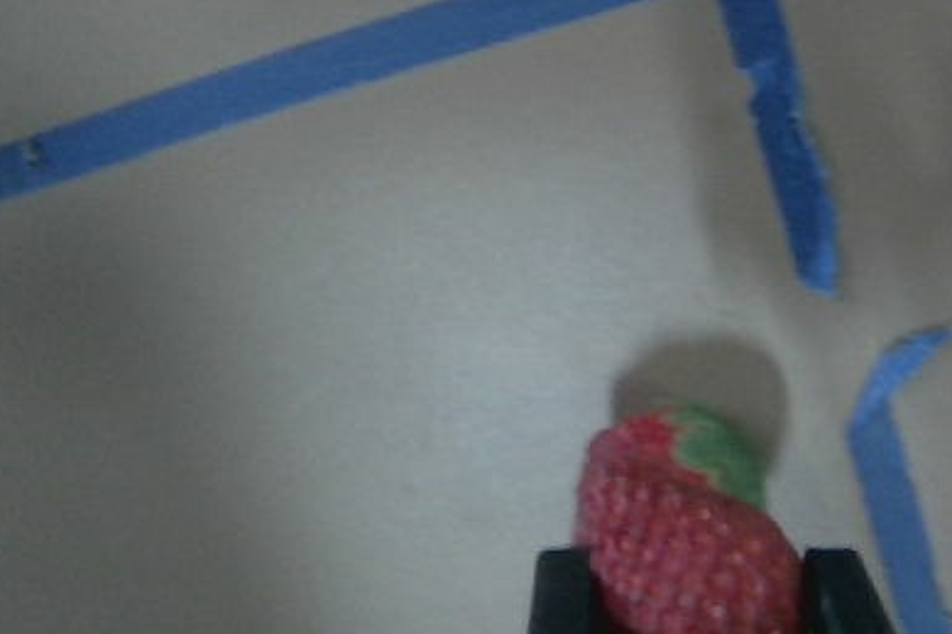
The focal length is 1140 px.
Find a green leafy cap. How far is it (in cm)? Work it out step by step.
Location: (720, 456)
Endpoints: (663, 416), (761, 481)
Span in the image = √((761 - 663)² + (481 - 416)²) = 118 px
Real span ≈ 2.2 cm
Distance from the camera = focal length · real span / span in the image = 1140 · 2.2 / 118 = 21.3 cm
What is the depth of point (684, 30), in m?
0.193
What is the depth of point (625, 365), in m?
0.213
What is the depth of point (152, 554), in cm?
24.2
